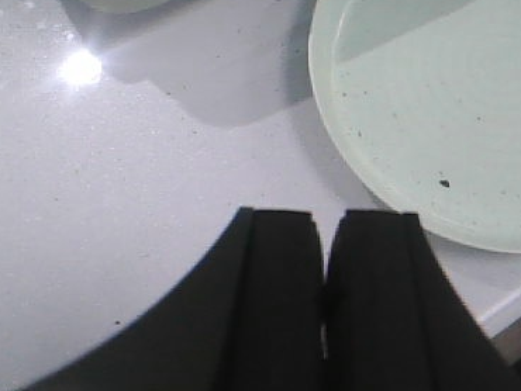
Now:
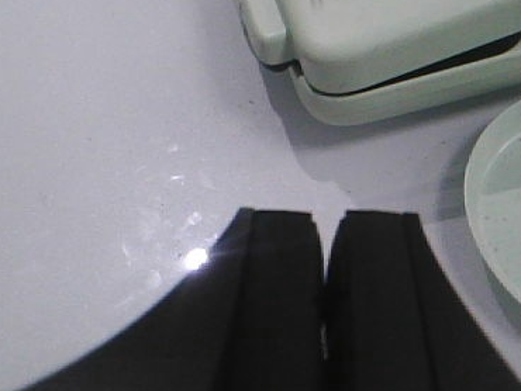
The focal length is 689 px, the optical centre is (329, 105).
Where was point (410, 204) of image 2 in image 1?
[251, 95]
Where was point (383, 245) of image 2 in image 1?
on the gripper
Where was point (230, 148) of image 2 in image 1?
out of view
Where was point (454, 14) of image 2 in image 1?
out of view
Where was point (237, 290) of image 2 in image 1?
on the gripper
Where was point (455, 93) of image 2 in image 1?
out of view
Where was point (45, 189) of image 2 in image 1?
out of view
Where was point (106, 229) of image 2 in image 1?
out of view
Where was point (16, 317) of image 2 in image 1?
out of view
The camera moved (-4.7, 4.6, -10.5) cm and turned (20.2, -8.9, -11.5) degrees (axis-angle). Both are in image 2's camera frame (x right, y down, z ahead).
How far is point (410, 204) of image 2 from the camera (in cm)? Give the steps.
Match in image 1: (251, 95)
Lens distortion: small
Corrected for the turn = (251, 95) rotated by (-20.2, 8.9, 11.5) degrees = (336, 340)
Disparity in y = 340 - 204 = 136 px
Pixels from centre = 340 - 105 = 235 px
Depth = (focal length × move down - pixels from centre × move ahead) / disparity = (689 × 4.6 - 235 × (-10.5)) / 136 = (3169.4 - (-2467.5)) / 136 = 5636.9 / 136 = 41.4 cm
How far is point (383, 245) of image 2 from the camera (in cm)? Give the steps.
Match in image 1: it moves with the camera, so can't triangulate
Depth ≈ 10.4 cm
